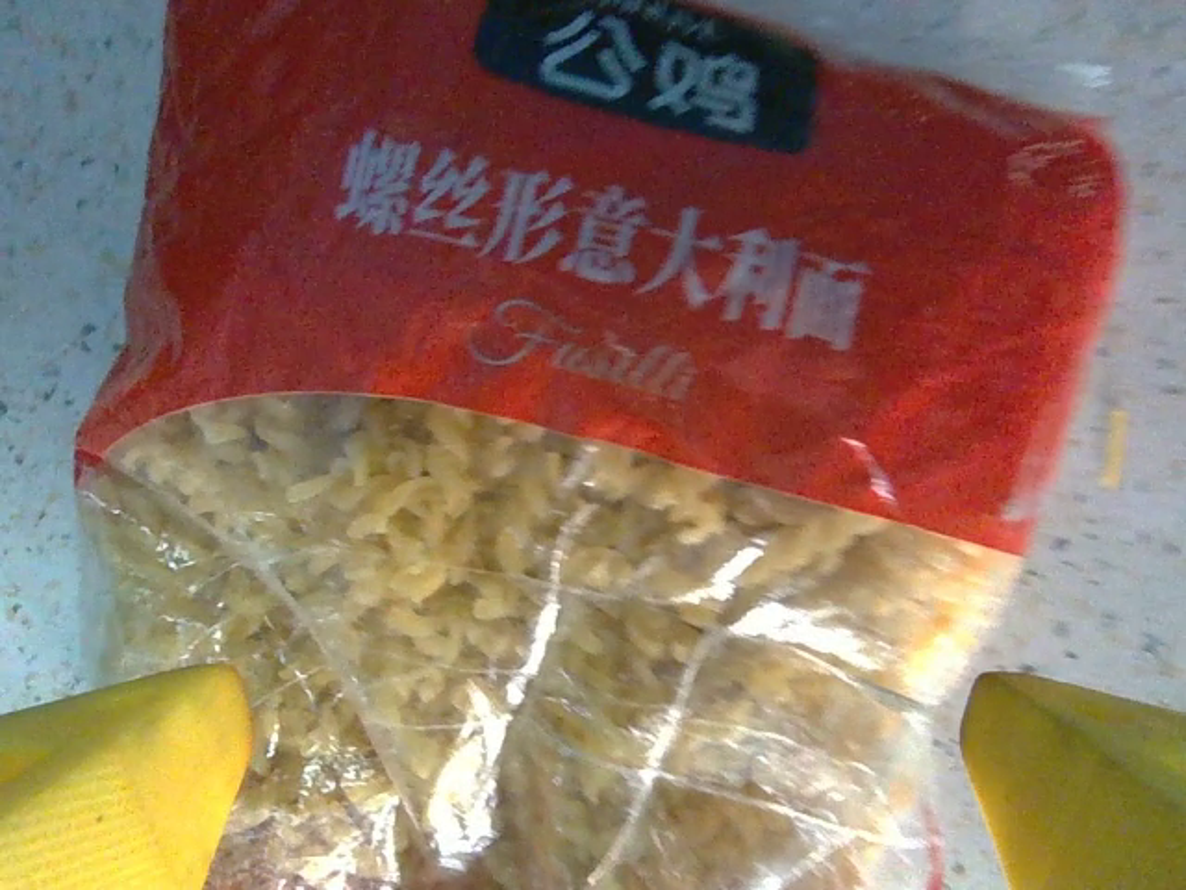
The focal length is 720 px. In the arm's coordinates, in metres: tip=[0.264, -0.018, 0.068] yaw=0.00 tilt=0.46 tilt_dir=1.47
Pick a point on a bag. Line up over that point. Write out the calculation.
Bag: at (593, 369)
Spot straight below the gripper: (597, 668)
Gap right in the picture ≈ -0.001 m
Gap up in the picture ≈ 0.044 m
Picture right, in the arm's axes = (cos(yaw), sin(yaw)) = (cos(0.00), sin(0.00)) = (1.000, 0.000)
Picture up, in the arm's axes = (-sin(yaw), cos(yaw)) = (0.000, 1.000)
Move = gap right * picture right + gap up * picture up = -0.001 * (1.000, 0.000) + 0.044 * (0.000, 1.000) = (-0.001, 0.044) m
Target = tip + move = (0.264, -0.018) + (-0.001, 0.044) = (0.263, 0.026) m
Distance to move = sqrt((-0.001)^2 + 0.044^2) = 0.044 m
Lined up to begin with (within 0.02 m)? 0.044 >= 0.02, so no
